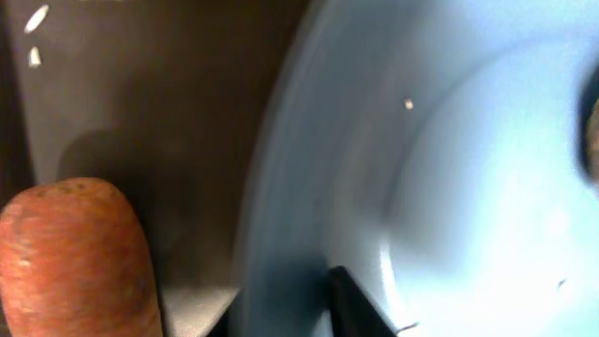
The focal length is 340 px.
What's the depth of the point at 8,176 in this frame? Answer: About 8.4 cm
Please estimate how far the point at 41,18 lies from the point at 569,18. Answer: About 13.5 cm
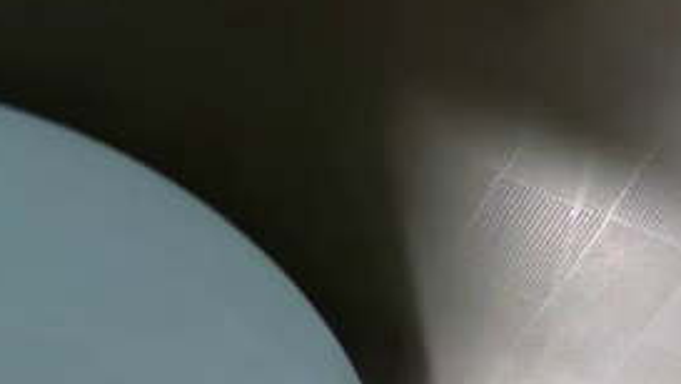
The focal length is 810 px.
What's the depth of the point at 462,43 in this frame? Answer: About 7.4 cm
Please estimate how far the point at 462,43 lies from the point at 38,210. Answer: About 3.9 cm
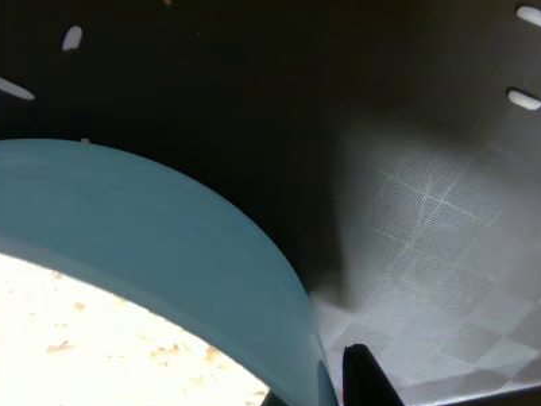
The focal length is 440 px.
What's the depth of the point at 16,352 in this frame? Answer: About 10.6 cm
Please estimate how far the point at 159,65 lies from the point at 16,352. Answer: About 7.4 cm
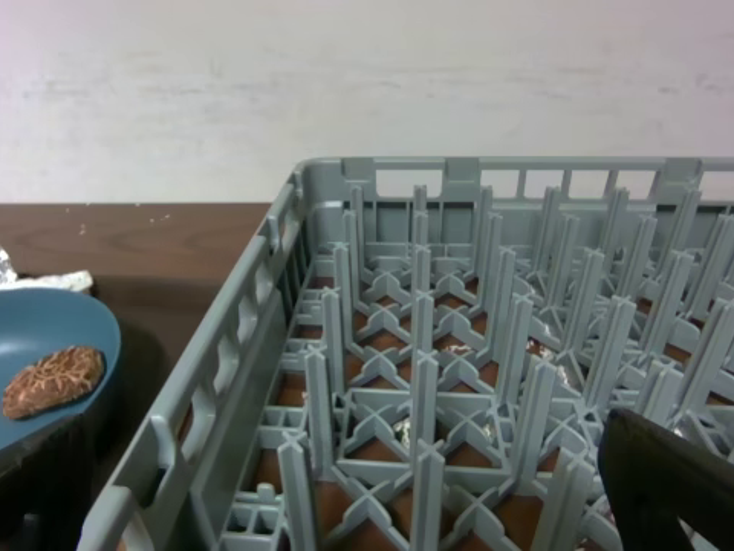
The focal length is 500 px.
What's the depth of the point at 101,245 in this frame? Answer: About 53.5 cm
Please estimate how far the point at 633,201 lies from the point at 503,239. Answer: About 11.8 cm
